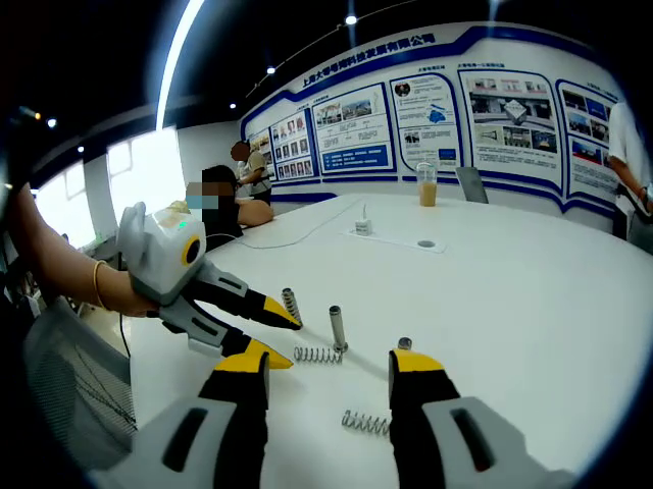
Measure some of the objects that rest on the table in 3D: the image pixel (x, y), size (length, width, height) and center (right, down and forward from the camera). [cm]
1. metal cylindrical pin: [340, 344], [1.4, 1.0, 5.7], [1.1, 9.1, 21.1] cm

